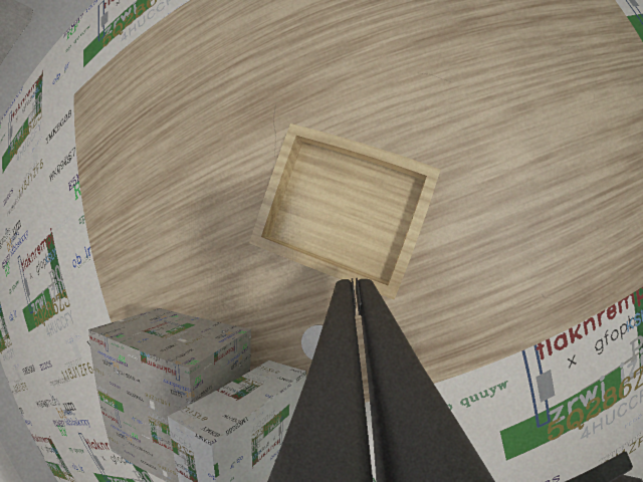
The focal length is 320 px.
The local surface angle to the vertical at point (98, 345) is 90°.
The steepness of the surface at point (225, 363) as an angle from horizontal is 90°.
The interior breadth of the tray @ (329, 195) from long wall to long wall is 6.0cm.
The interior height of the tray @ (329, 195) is 1.4cm.
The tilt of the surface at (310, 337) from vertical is 90°.
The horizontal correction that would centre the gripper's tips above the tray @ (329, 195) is 3.5cm.
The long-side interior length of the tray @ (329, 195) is 7.4cm.
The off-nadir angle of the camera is 13°.
